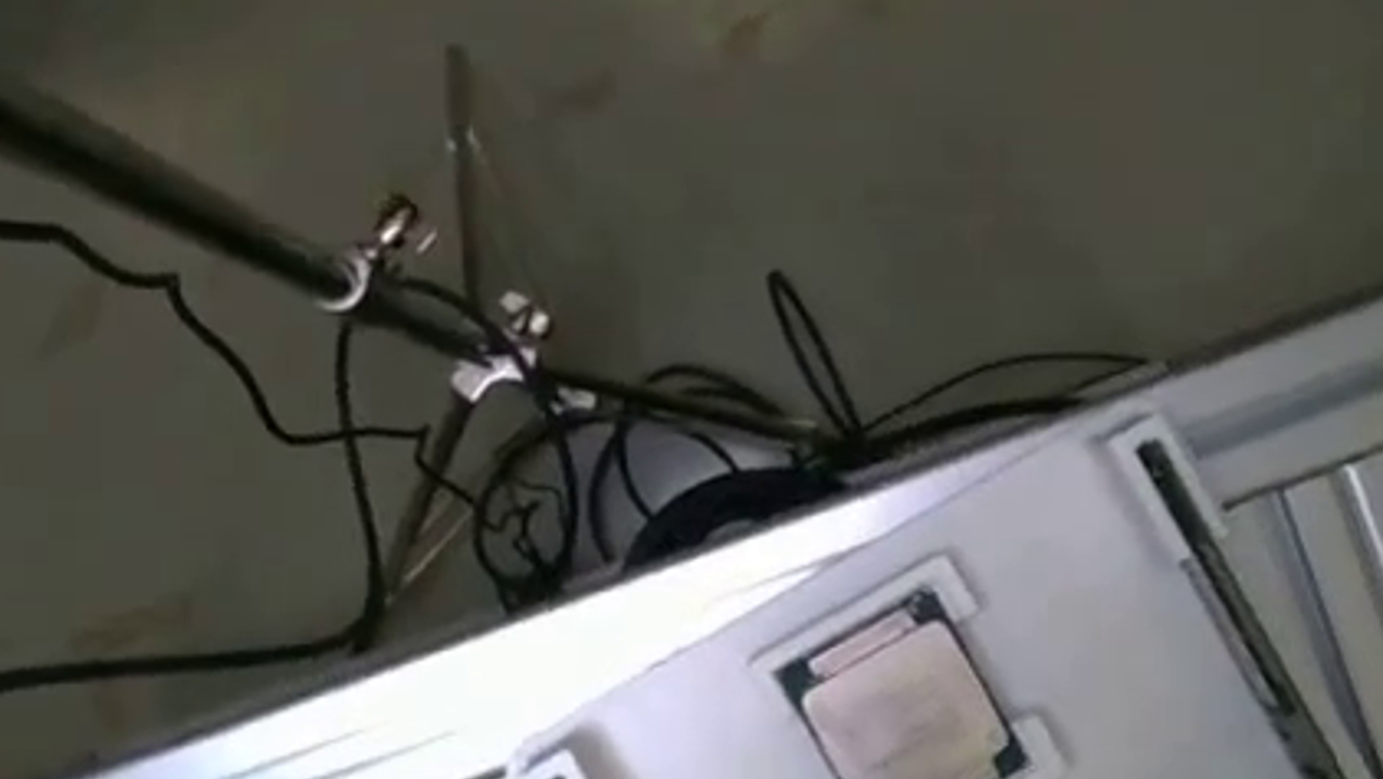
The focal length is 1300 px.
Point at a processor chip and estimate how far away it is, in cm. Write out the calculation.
Position in the image: (891, 698)
Opposite edges: (825, 762), (980, 675)
Size in pixels = √((980 - 825)² + (762 - 675)²) = 178 px
Actual size ≈ 4.4 cm
Depth = focal length × actual size / size in pixels = 1300 × 4.4 / 178 = 32.1 cm
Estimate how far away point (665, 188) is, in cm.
121.2
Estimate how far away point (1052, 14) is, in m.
1.229
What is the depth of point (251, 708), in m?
0.348
